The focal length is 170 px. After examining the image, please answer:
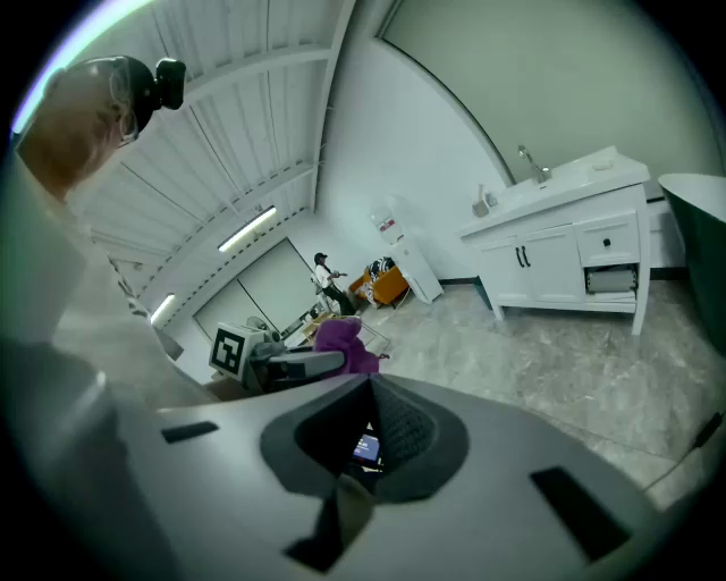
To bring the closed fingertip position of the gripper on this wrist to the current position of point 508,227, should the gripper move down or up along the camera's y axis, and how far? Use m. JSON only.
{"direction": "up", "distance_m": 0.376}

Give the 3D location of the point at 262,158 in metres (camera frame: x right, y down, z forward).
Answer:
(-1.527, -1.934, 1.906)

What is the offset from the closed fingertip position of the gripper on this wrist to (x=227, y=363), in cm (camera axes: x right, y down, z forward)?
(-18.1, 4.6, 7.7)

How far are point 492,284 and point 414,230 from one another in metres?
1.258

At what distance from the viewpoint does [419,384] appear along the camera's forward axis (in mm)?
87

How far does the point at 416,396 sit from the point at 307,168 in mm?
3451

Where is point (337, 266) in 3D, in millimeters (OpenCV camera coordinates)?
(-757, -625, 4309)

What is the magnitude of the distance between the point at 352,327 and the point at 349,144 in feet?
8.032

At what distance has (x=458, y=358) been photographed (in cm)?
111.6

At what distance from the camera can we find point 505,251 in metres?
0.802

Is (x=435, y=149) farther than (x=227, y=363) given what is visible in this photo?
Yes

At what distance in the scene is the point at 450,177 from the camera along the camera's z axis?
1205 mm

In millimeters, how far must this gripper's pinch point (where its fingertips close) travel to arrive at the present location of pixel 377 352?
1877

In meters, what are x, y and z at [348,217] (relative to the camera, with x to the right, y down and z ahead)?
(-0.354, -1.417, 3.152)

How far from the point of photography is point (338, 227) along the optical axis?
3885 mm

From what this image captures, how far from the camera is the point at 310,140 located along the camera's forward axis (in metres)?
2.081

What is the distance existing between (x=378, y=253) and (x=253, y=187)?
253.2cm

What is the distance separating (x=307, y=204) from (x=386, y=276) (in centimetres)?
309.6

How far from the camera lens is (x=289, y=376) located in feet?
0.644

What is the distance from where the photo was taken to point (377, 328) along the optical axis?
2388 mm

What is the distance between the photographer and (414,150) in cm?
126.6

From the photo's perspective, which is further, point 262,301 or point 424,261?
point 262,301

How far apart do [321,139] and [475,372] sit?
3346 mm

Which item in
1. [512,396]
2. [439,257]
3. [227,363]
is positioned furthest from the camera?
[439,257]

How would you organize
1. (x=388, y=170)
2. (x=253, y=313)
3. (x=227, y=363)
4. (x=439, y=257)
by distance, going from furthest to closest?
1. (x=253, y=313)
2. (x=439, y=257)
3. (x=388, y=170)
4. (x=227, y=363)

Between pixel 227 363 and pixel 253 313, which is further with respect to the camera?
pixel 253 313

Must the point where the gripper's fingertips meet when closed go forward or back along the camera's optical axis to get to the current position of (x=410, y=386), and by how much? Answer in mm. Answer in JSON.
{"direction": "back", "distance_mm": 22}
